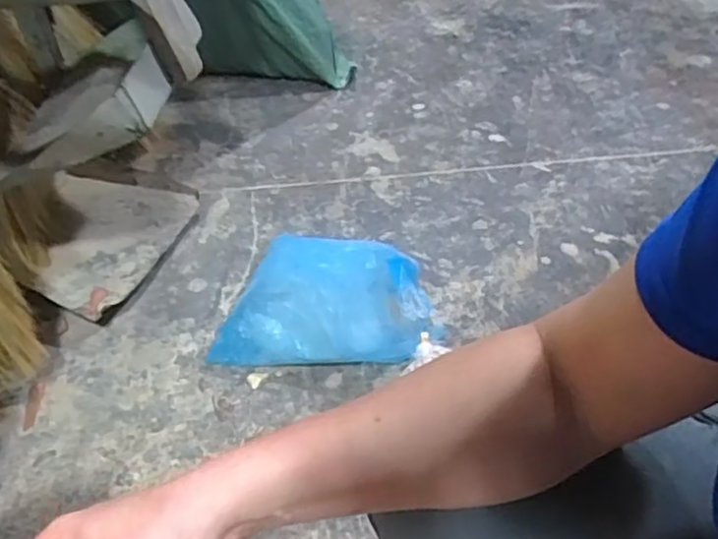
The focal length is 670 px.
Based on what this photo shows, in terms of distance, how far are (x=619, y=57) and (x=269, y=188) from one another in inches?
29.10

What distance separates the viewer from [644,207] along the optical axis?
3.293 feet

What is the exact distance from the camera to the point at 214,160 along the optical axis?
3.857 feet

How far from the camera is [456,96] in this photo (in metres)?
1.261

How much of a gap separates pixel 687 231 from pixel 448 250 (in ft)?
2.261

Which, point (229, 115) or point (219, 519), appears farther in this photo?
point (229, 115)

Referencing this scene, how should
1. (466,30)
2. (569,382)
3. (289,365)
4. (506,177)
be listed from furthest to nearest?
(466,30)
(506,177)
(289,365)
(569,382)

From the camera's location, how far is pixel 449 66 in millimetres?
1341

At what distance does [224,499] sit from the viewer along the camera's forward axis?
33.0 cm

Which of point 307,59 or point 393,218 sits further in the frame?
point 307,59

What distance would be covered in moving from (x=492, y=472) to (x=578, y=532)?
0.271ft

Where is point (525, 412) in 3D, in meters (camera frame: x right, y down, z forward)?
(0.090, 0.077, 0.360)

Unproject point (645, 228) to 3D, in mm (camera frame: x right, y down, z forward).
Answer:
(422, -60, 979)

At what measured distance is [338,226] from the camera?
3.413 feet

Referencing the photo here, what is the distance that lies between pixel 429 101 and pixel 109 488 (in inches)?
33.66

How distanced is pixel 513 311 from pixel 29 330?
2.002 feet

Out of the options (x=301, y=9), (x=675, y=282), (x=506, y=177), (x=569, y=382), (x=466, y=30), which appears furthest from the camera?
(x=466, y=30)

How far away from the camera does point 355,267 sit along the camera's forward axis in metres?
0.800

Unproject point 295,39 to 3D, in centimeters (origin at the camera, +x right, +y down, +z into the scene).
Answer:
(-11.6, -42.0, 121.7)

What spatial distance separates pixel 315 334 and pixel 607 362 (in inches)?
20.27

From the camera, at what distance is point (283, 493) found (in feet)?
1.121

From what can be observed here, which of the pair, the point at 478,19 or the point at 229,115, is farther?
the point at 478,19

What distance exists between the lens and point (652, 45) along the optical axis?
1307 millimetres
